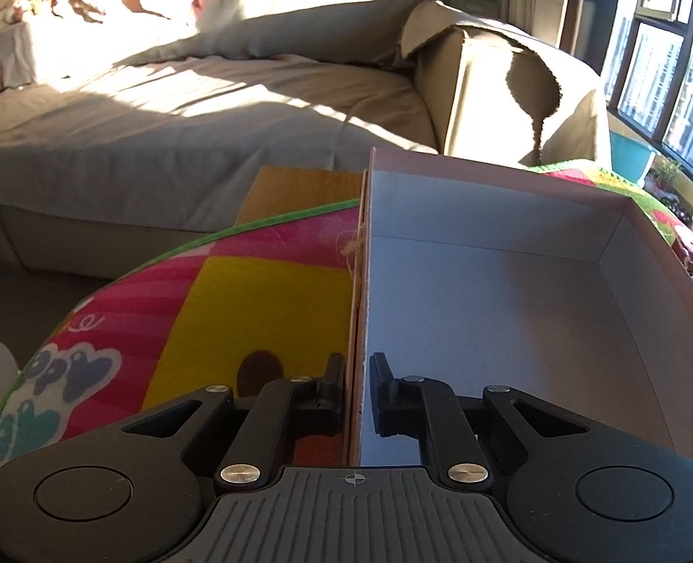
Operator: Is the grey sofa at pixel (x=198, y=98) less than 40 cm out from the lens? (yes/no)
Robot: No
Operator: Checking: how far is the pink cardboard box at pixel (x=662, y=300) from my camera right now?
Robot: 17.5 cm
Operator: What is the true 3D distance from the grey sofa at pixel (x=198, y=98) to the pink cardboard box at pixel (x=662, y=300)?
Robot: 80.8 cm
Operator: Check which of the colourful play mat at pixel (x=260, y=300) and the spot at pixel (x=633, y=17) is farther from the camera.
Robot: The spot at pixel (x=633, y=17)
